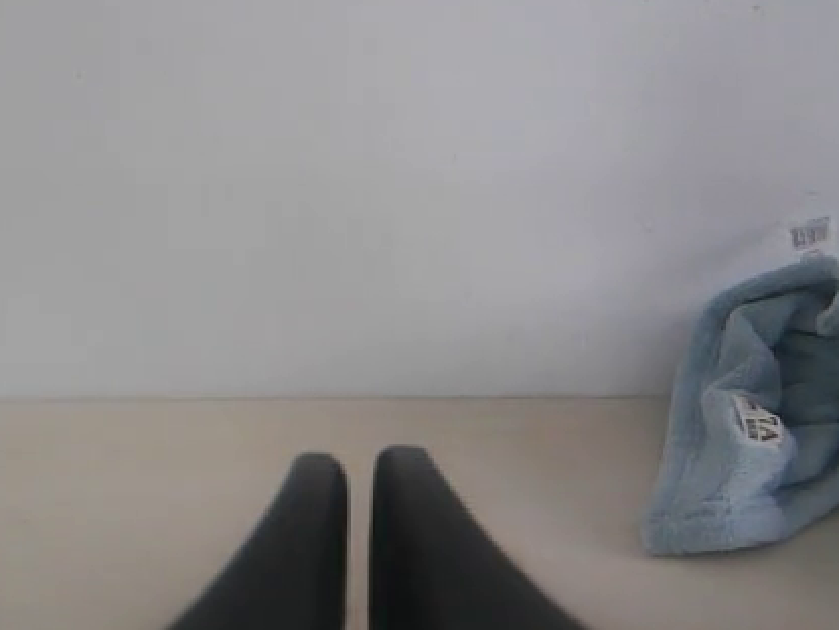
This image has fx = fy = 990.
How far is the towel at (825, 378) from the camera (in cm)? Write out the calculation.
True size ≈ 13.9 cm
Opposite edges: (824, 256), (827, 511)
Size in pixels = sqrt((827 - 824)^2 + (511 - 256)^2) = 255 px
Depth = focal length * true size / size in pixels = 990 * 13.9 / 255 = 54.0 cm
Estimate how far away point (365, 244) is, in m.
0.67
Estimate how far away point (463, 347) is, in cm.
69.9
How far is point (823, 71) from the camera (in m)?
0.62
